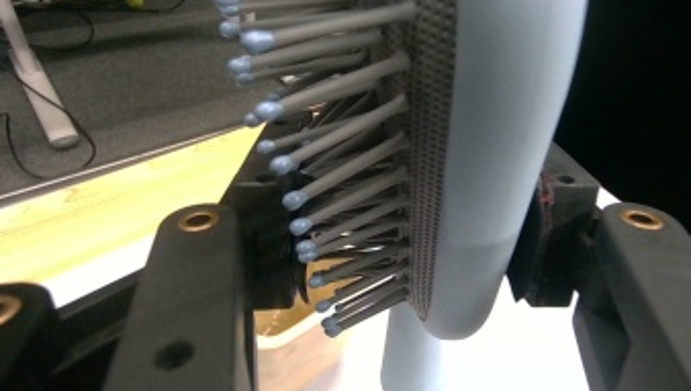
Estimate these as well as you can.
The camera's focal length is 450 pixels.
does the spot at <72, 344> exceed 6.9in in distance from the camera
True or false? false
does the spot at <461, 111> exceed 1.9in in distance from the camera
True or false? true
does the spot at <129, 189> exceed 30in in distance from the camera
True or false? false
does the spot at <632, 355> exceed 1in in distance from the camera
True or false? true
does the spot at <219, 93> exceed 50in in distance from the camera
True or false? true
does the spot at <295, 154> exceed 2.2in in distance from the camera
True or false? true
